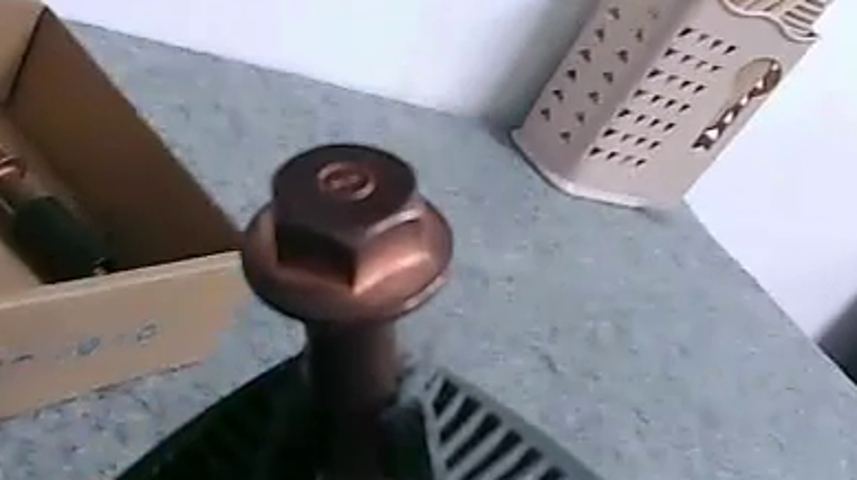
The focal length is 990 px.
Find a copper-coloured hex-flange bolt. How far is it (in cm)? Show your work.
Position in the image: (62, 247)
Edge pixels: (16, 240), (58, 198)
Size in the image = √((58 − 16)² + (240 − 198)²) = 59 px
Real size ≈ 2.0 cm
Distance = focal length × real size / size in the image = 990 × 2.0 / 59 = 33.6 cm
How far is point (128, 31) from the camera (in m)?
0.525
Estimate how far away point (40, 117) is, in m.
0.384
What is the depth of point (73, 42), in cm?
37.4
